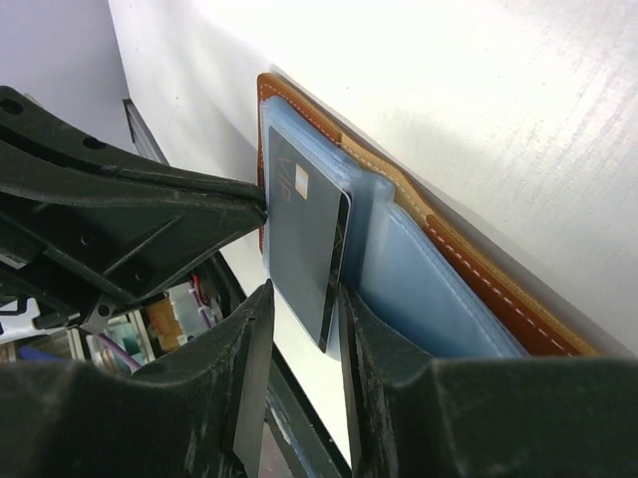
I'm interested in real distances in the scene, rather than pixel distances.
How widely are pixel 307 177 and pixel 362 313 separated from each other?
0.052 meters

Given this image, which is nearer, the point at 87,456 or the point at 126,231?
the point at 87,456

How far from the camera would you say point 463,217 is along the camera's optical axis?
0.099m

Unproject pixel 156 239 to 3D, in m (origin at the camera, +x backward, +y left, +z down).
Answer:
(-0.180, 0.077, -0.001)

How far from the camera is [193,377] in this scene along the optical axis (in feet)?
0.210

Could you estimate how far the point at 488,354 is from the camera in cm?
8.9

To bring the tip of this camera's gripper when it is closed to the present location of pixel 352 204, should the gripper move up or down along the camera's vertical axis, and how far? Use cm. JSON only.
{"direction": "up", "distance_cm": 3.1}

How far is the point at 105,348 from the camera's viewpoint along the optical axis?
219.8cm

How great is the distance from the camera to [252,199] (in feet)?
0.580

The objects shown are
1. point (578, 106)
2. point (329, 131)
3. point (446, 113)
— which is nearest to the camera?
point (578, 106)

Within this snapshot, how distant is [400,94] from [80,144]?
0.459 feet

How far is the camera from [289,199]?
6.05 inches

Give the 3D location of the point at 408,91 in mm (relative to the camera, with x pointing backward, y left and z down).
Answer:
(-101, -22, -39)

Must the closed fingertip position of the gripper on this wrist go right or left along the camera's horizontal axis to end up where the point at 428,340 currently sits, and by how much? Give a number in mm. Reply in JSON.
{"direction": "right", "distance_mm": 36}

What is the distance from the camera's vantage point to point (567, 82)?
6.8cm

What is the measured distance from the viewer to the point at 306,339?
0.736 feet

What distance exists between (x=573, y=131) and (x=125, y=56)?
0.526 m

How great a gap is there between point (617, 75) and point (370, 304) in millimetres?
92

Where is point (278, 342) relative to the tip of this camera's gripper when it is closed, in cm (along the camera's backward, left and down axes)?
(-12.7, 2.4, 5.1)

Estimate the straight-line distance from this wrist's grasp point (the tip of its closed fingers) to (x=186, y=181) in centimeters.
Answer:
7.3

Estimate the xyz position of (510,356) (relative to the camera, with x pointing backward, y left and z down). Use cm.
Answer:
(-8.6, -4.2, 2.5)

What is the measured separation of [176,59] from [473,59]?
254 mm

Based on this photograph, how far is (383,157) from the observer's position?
0.118 metres

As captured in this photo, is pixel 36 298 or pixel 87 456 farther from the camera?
pixel 36 298

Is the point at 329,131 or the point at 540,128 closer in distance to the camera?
the point at 540,128

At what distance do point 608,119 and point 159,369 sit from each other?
9.0 centimetres

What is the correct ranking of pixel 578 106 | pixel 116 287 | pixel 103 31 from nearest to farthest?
pixel 578 106 < pixel 116 287 < pixel 103 31
